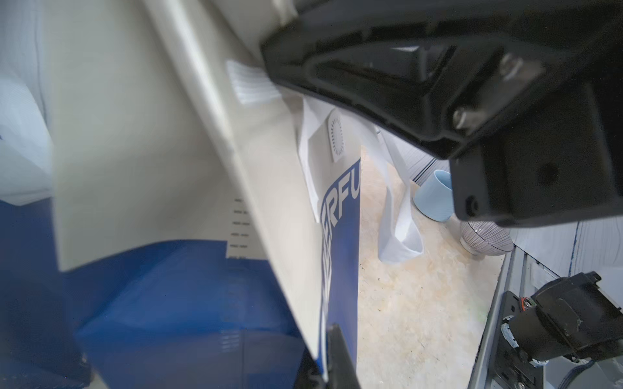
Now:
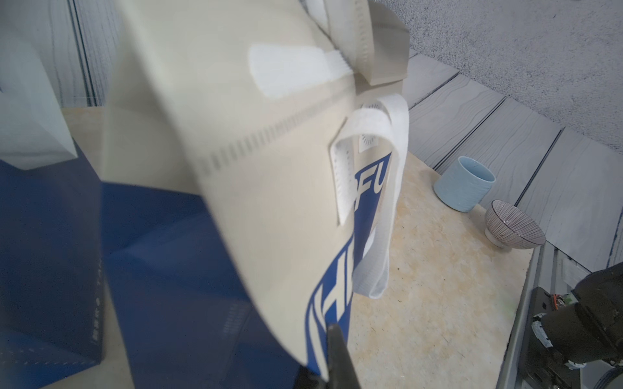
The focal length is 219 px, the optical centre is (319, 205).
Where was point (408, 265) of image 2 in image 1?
[388, 275]
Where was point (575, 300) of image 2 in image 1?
[536, 304]
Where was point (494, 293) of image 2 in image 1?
[468, 298]
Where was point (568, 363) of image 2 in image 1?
[532, 361]
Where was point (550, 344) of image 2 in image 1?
[516, 345]
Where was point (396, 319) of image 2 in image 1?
[376, 327]
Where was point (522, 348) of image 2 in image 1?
[492, 350]
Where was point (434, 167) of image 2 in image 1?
[414, 179]
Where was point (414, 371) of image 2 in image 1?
[392, 377]
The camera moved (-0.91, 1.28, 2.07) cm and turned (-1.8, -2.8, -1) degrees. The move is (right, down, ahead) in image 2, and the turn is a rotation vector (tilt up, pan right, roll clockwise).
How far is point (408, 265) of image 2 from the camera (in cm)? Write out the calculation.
Same point in image 1: (388, 275)
Lens distortion: small
Without the rotation = (388, 275) rotated by (1.8, 2.8, 1) degrees = (398, 270)
Disparity in x = 398 - 408 = -10 px
Pixels from centre = 398 - 319 = 79 px
Depth = (focal length · move right - pixels from centre · move ahead) / disparity = (219 · (-0.91) - 79 · 2.07) / (-10) = (-199.29 - 163.53) / (-10) = -362.82 / (-10) = 36.3 cm
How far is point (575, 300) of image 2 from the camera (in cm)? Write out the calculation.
Same point in image 1: (536, 304)
Lens distortion: small, but non-square pixels can throw off triangulation
Depth by eye ≈ 31.3 cm
